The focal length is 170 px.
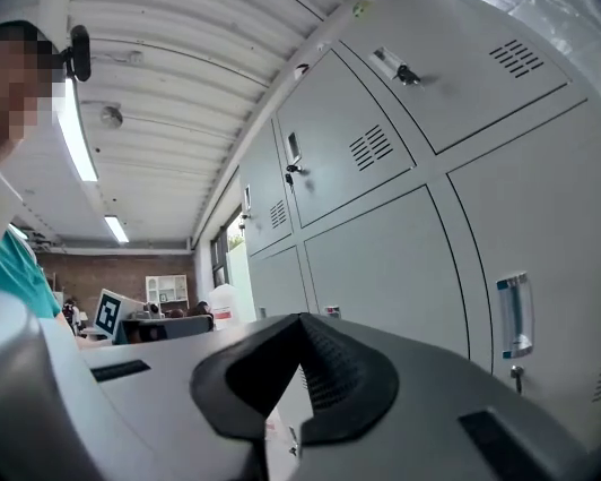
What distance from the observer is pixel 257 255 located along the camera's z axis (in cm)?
56.9

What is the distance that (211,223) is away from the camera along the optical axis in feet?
10.001

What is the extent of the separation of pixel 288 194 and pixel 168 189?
2.728 meters

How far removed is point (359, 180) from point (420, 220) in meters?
0.122

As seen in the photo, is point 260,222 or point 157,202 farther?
point 157,202

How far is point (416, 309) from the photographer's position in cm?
20.9

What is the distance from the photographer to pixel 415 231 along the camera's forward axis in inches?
8.36

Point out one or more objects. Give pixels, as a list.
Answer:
- ceiling lights [77,140]

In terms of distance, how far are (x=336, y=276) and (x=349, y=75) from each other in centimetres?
42.9

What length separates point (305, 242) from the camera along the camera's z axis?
38.4 cm

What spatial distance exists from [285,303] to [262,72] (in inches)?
67.21

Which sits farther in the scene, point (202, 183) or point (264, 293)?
point (202, 183)

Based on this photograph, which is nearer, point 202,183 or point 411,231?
point 411,231

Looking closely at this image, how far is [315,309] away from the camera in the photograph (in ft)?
1.178

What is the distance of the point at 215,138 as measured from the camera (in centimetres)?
161.1

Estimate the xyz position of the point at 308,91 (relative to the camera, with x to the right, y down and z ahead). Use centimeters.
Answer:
(2.3, -40.0, 36.5)

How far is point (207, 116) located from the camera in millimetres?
1307

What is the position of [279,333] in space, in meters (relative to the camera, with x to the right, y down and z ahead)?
(-0.012, 0.052, 0.089)
